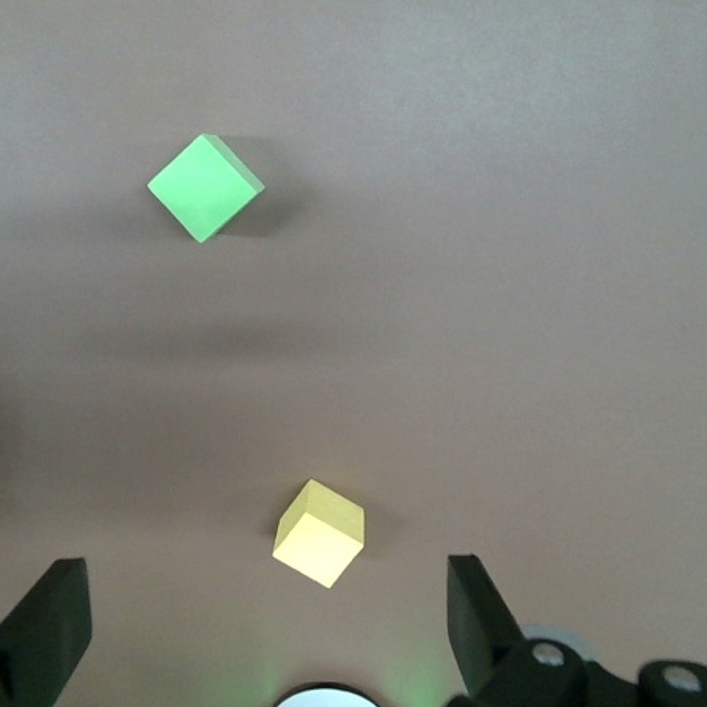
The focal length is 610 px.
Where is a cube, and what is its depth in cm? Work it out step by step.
Pixel: (322, 530)
Edges: (300, 570), (342, 497)
Apparent span = √((342 - 300)² + (570 - 497)²) = 84 px
Real span ≈ 7.9 cm
Depth = focal length · real span / apparent span = 610 · 7.9 / 84 = 57.4 cm
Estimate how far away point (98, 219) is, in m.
0.531
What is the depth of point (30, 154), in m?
0.518
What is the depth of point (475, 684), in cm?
12.9
